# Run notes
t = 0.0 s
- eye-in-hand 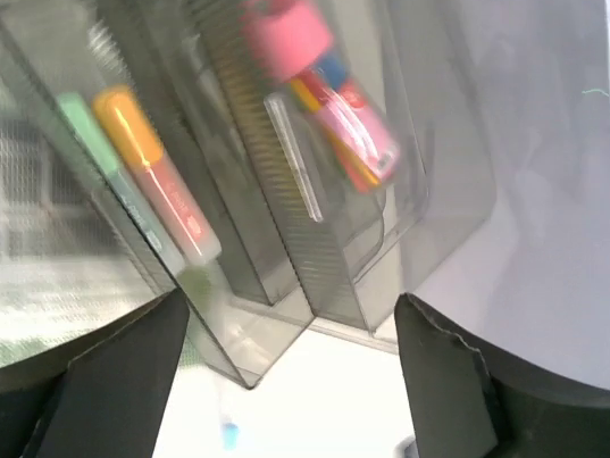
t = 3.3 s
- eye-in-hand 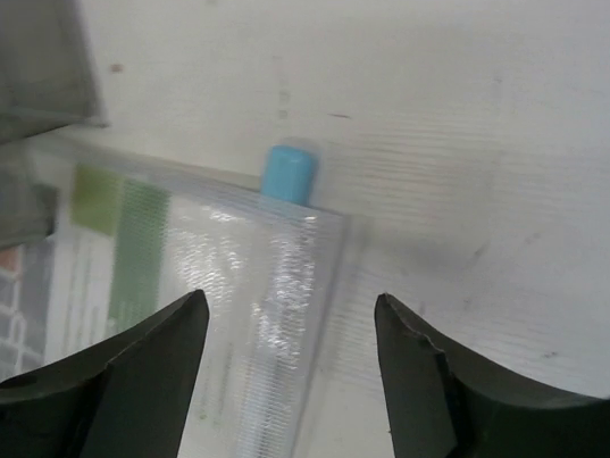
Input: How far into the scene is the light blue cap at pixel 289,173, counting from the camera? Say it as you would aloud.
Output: Two hundred twenty-three millimetres
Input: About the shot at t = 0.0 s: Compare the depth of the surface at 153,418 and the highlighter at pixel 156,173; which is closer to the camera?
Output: The surface at 153,418
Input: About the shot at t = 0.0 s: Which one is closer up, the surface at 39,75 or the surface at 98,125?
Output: The surface at 39,75
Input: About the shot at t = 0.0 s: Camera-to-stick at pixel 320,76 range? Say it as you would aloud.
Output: Two hundred fifty-five millimetres
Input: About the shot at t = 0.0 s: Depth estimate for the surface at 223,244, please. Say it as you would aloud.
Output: Three hundred fifty-six millimetres
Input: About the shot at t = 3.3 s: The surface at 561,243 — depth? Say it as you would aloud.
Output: Two hundred two millimetres
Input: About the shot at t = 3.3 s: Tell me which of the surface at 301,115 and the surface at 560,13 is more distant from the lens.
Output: The surface at 301,115
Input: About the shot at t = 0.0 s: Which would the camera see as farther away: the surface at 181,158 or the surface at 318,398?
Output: The surface at 318,398
